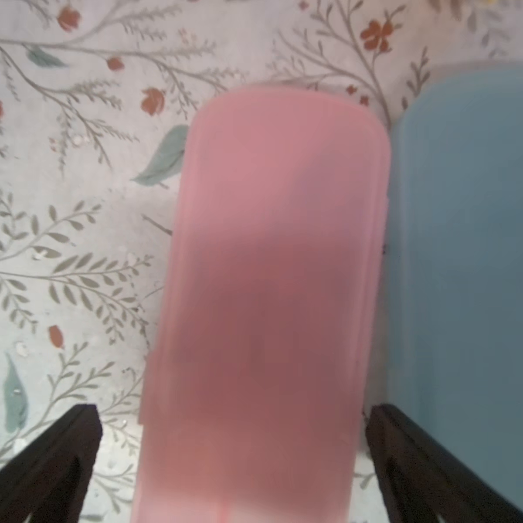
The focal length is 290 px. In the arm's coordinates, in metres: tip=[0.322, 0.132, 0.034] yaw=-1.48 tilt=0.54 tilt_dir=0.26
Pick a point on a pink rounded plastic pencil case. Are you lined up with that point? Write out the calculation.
Pink rounded plastic pencil case: at (258, 358)
Spot straight below the gripper: (241, 395)
Error right in the image: about 0.007 m
Error up in the image: about 0.014 m
Image right, in the arm's axes = (cos(yaw), sin(yaw)) = (cos(-1.48), sin(-1.48)) = (0.091, -0.996)
Image up, in the arm's axes = (-sin(yaw), cos(yaw)) = (0.996, 0.091)
Move = error right * image right + error up * image up = 0.007 * (0.091, -0.996) + 0.014 * (0.996, 0.091) = (0.015, -0.006) m
New position = tip + move = (0.322, 0.132) + (0.015, -0.006) = (0.337, 0.126) m
Length of the move = sqrt(0.015^2 + (-0.006)^2) = 0.016 m
Lined up (within 0.02 m)? 0.016 < 0.02, so yes
